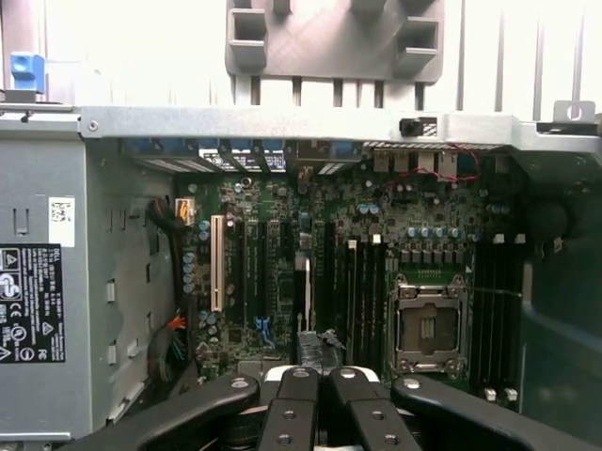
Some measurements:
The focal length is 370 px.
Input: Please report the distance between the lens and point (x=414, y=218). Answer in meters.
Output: around 0.346 meters
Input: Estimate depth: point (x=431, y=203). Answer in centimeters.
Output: around 34.6 centimeters
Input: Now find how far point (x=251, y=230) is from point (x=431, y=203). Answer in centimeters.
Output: around 16.9 centimeters
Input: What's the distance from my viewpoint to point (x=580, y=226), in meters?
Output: around 0.284 meters
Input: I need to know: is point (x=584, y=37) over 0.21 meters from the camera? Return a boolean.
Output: true
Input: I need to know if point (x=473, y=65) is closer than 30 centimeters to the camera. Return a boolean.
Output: false
